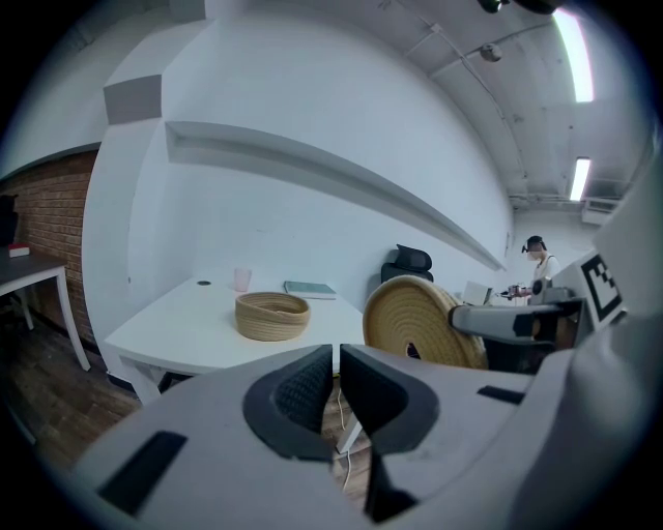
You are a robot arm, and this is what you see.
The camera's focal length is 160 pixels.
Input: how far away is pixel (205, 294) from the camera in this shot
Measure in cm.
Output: about 50.8cm
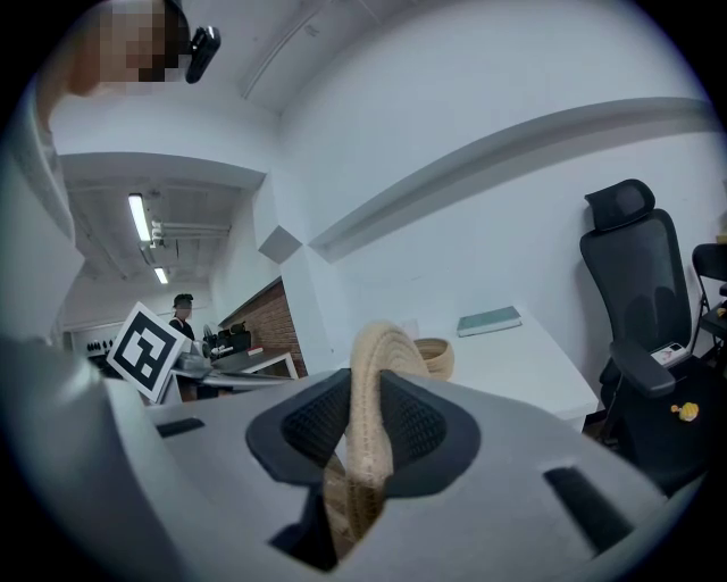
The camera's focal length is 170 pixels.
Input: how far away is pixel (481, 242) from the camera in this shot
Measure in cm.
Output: about 67.2cm
